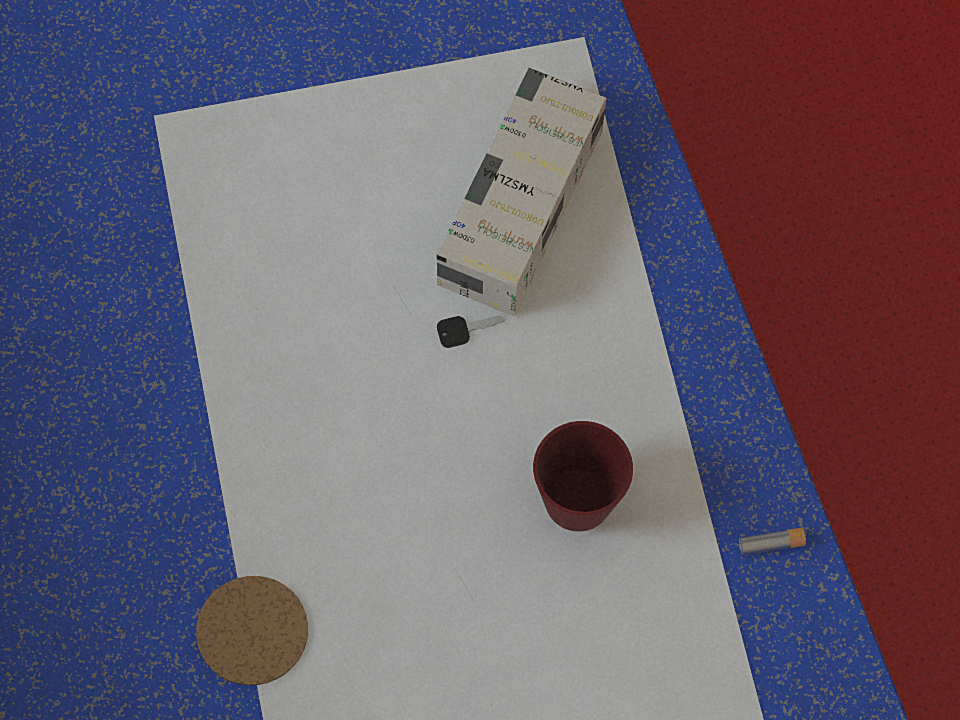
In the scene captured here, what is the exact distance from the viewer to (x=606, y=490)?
5.885 ft

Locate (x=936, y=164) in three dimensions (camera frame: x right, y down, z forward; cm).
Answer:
(53.9, -23.1, 270.7)

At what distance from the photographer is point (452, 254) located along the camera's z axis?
1804 mm

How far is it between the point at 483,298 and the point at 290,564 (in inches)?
10.46

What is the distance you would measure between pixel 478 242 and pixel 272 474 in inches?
9.61

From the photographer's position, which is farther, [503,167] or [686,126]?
[686,126]

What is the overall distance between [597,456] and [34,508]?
1.447 ft

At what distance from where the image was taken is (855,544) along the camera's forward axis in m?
2.53

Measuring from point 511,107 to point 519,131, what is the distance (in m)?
0.02

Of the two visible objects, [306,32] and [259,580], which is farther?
[306,32]

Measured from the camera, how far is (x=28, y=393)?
182.5 centimetres

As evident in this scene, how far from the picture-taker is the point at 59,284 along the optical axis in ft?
6.10

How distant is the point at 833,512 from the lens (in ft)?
8.35

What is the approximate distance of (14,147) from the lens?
1.91 meters

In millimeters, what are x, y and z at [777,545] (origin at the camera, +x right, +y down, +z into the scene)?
(230, 143, 1772)

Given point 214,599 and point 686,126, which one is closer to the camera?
point 214,599

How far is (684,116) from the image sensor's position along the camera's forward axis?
2728mm

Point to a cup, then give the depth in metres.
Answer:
(582, 473), 1.799 metres

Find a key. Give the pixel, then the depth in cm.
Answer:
(462,329), 184.4 cm
